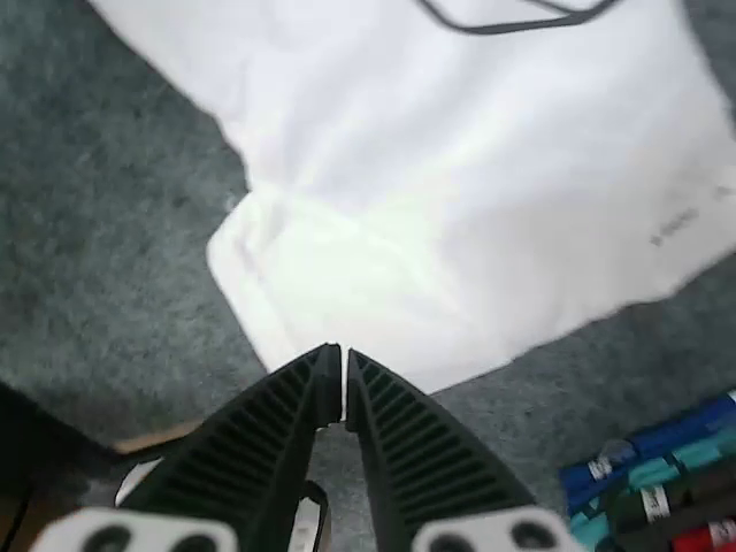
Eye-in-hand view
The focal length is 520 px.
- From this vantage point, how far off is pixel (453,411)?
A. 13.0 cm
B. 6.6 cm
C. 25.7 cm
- C
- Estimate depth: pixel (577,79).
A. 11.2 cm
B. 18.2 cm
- B
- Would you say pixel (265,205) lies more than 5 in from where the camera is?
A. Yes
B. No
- A
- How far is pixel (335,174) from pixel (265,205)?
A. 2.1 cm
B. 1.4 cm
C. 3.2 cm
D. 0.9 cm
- C
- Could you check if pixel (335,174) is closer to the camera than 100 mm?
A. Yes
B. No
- B
